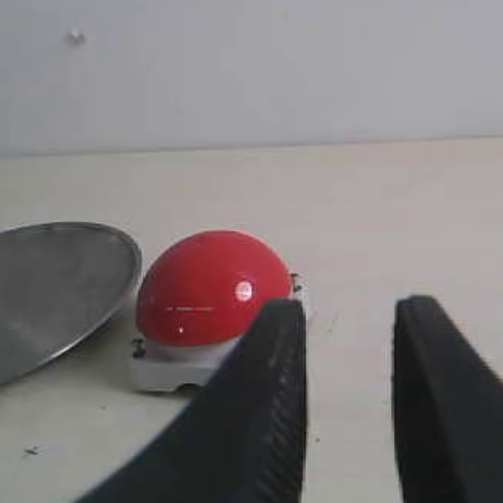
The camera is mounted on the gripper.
1. How far to the side of the end effector does the red button located at [213, 287] lie?
6.9cm to the left
2. How far forward, along the gripper's axis, is the red button located at [213, 287] from the tips of the jaws?
26.3cm
